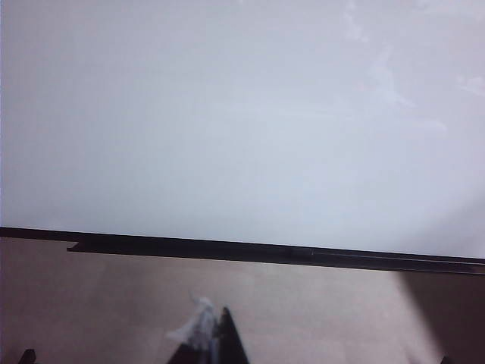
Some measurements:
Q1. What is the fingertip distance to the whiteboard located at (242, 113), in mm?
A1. 356 mm

